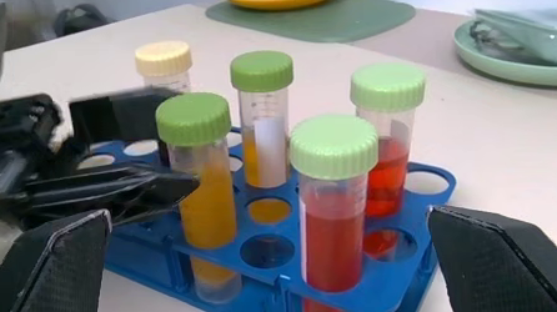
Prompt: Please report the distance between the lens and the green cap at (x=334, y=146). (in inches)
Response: 7.6 inches

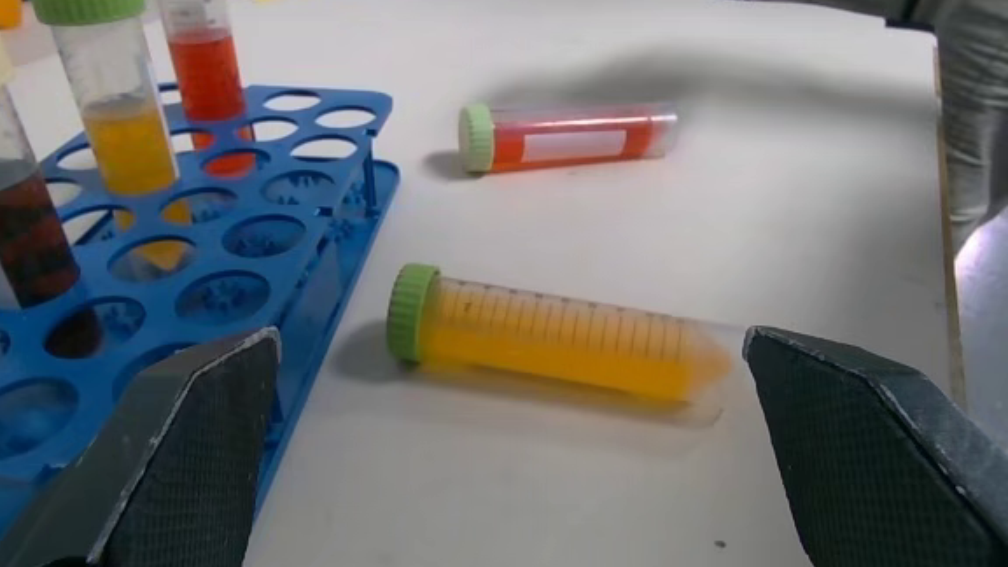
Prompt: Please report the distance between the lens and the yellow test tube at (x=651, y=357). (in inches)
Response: 8.4 inches

